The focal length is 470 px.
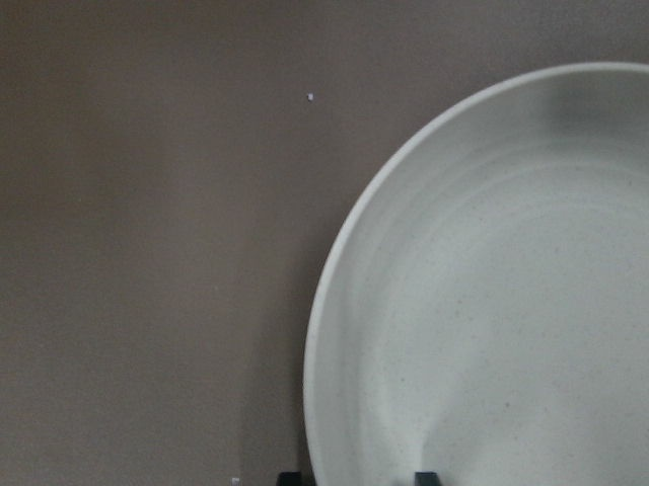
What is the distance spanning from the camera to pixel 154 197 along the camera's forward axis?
0.163 metres

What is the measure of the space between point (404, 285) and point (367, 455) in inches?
2.20

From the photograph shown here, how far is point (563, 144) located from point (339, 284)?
96 mm

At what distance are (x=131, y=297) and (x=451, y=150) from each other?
118 mm

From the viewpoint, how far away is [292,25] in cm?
17.2

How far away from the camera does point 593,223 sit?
169 mm

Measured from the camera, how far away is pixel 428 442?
0.514 feet

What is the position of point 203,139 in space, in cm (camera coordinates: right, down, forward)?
(-4.3, -3.8, 16.6)

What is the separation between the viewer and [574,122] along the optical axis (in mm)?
163

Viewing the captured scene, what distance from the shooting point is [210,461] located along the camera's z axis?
157 mm

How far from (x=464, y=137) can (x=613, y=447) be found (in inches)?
4.63

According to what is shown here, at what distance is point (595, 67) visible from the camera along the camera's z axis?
15.1 cm

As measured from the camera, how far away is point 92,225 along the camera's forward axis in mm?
161

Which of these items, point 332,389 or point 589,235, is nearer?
point 332,389

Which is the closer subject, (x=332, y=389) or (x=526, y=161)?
(x=332, y=389)

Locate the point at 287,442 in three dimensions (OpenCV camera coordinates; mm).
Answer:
(-13, 67, 159)

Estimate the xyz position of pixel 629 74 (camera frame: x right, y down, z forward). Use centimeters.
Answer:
(10.0, -5.6, 15.4)

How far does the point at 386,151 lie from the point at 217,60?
0.069m

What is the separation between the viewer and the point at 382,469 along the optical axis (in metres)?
0.152

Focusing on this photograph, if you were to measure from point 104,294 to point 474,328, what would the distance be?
0.126m

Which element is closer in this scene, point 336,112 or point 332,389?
point 332,389
